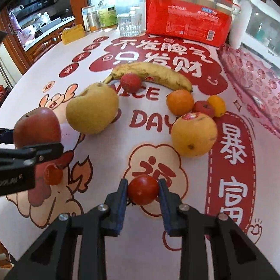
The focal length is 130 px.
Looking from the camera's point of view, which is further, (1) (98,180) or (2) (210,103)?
(2) (210,103)

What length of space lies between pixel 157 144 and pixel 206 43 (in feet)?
1.433

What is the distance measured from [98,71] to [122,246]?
0.315m

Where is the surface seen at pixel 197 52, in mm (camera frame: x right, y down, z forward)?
(163, -256, 293)

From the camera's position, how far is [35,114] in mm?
107

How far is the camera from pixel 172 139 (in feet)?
0.485

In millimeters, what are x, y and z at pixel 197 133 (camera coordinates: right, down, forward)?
(58, -7, 123)

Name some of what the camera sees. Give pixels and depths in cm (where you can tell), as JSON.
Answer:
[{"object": "red package", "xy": [187, 19]}, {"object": "pink glass fruit dish", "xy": [265, 92]}, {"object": "tablecloth", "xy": [98, 193], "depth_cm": 14.7}, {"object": "small red fruit", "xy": [130, 81], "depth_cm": 19.4}, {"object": "banana", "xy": [153, 73], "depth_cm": 19.9}, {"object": "yellow pear", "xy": [92, 108], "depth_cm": 14.1}]

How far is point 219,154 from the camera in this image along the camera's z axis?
0.163 metres

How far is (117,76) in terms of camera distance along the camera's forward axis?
0.211m

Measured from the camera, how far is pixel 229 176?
14.8 cm

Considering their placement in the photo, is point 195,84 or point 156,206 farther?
point 195,84

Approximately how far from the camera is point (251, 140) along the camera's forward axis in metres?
0.170

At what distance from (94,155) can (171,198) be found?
12.2 centimetres

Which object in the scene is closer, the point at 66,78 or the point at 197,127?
the point at 197,127

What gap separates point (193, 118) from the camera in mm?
129

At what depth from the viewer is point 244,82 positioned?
0.232m

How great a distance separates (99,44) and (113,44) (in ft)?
0.173
